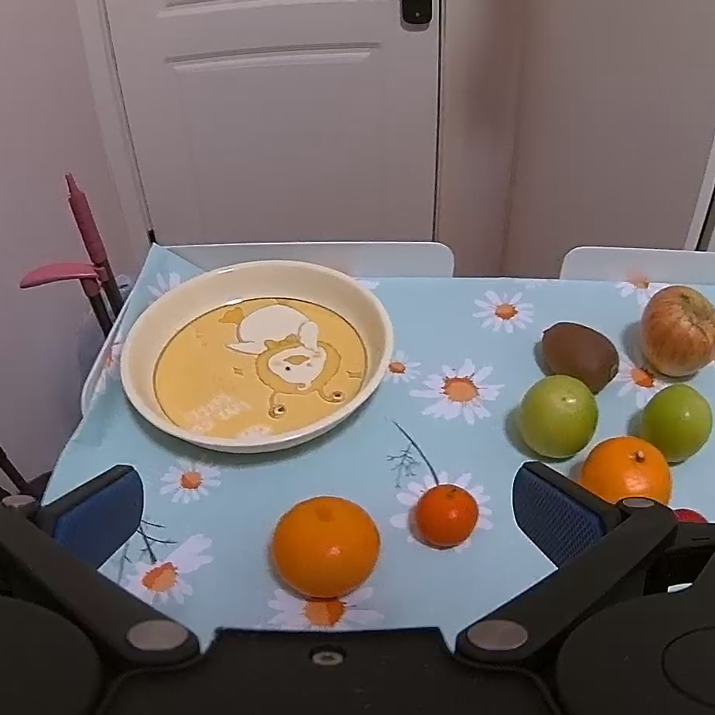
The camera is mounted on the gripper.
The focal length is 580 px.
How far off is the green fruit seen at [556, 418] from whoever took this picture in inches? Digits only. 13
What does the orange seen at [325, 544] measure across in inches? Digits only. 2
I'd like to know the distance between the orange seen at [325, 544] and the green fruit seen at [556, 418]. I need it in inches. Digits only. 6
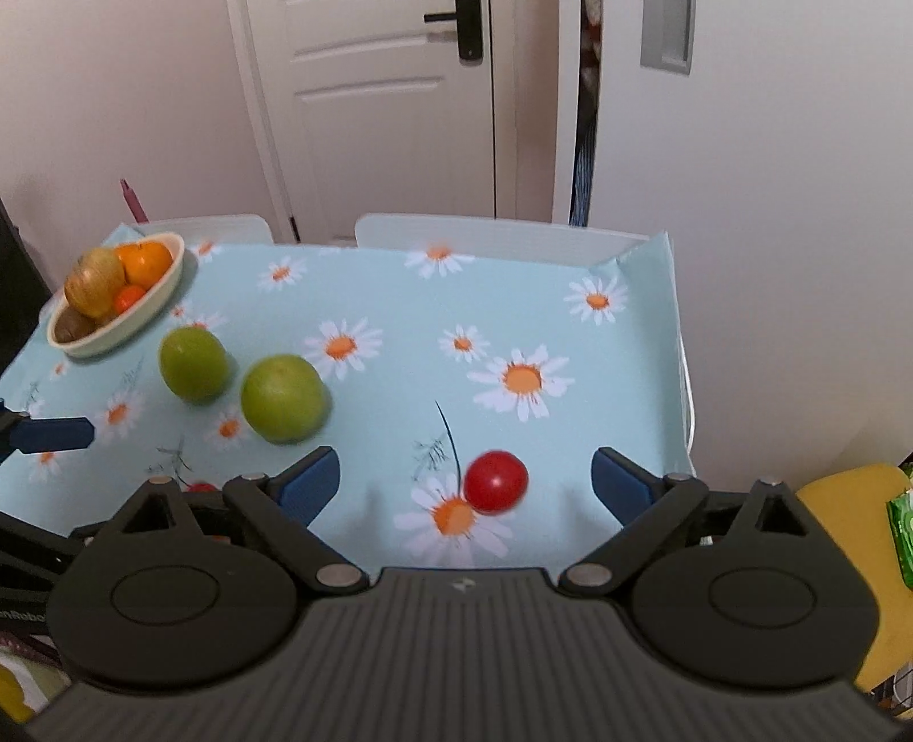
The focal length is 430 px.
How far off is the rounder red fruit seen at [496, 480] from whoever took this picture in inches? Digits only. 8
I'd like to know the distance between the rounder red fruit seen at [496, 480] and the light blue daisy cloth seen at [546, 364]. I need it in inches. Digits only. 4
